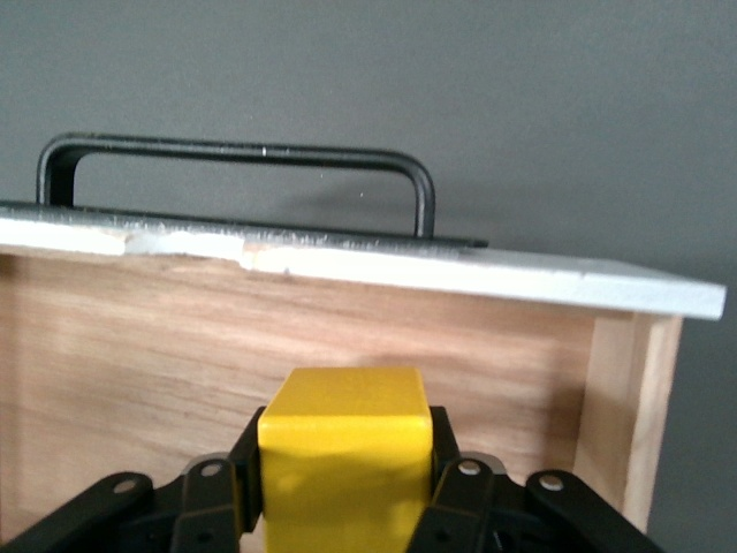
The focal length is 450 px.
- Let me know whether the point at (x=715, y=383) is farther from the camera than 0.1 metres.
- yes
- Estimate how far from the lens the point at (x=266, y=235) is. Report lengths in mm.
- 155 millimetres
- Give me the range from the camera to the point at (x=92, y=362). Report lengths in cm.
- 23.8 centimetres
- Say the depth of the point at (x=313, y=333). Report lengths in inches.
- 8.7 inches
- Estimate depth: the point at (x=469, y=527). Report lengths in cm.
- 8.7 centimetres
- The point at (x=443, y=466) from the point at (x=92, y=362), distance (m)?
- 0.206 metres
